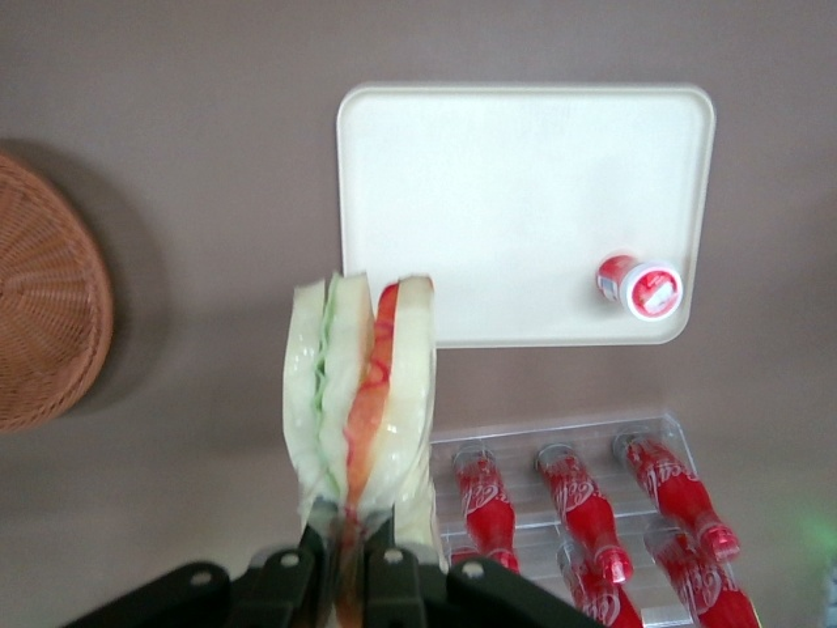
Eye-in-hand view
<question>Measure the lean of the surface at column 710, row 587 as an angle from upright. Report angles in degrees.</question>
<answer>15°.</answer>
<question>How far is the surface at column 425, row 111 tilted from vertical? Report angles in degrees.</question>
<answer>89°.</answer>
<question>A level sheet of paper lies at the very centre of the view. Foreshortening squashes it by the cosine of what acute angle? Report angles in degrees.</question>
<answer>15°.</answer>
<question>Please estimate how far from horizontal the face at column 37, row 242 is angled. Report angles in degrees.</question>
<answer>0°.</answer>
